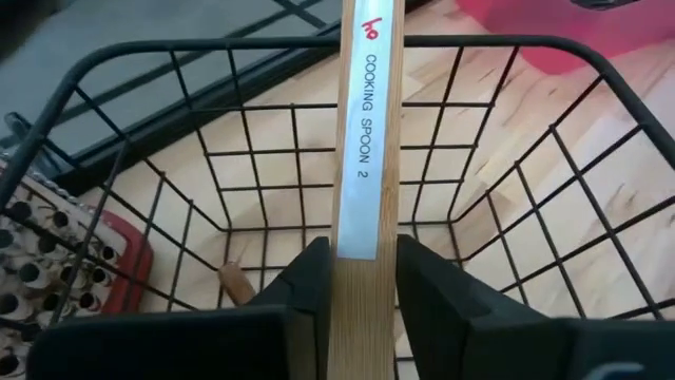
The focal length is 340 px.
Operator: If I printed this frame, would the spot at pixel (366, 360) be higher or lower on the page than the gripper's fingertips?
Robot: lower
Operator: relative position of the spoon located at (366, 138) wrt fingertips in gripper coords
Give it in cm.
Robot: left by 0.2, up by 3.5 and forward by 0.7
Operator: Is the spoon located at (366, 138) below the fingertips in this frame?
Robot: no
